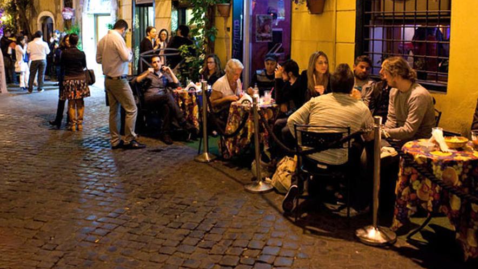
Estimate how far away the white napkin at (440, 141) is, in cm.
425.8
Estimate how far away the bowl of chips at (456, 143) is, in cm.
423.0
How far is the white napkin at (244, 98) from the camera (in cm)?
666.0
